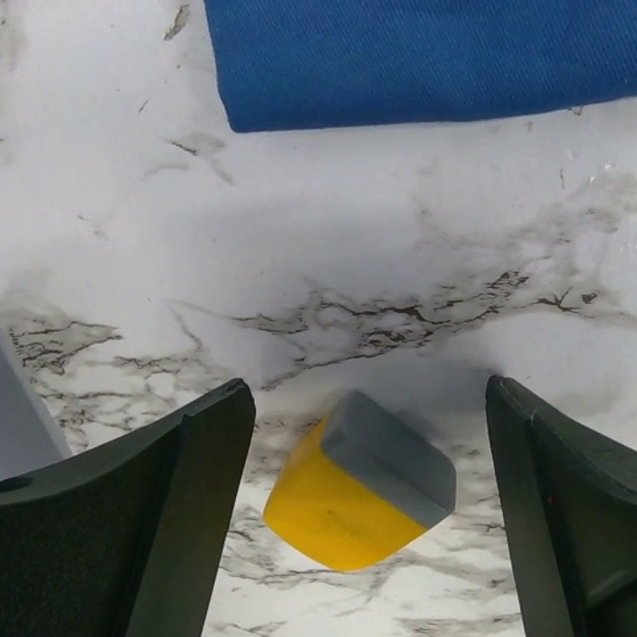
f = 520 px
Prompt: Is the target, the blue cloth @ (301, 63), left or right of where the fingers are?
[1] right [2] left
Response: 2

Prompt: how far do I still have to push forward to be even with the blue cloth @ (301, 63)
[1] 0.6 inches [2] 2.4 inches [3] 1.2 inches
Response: 3

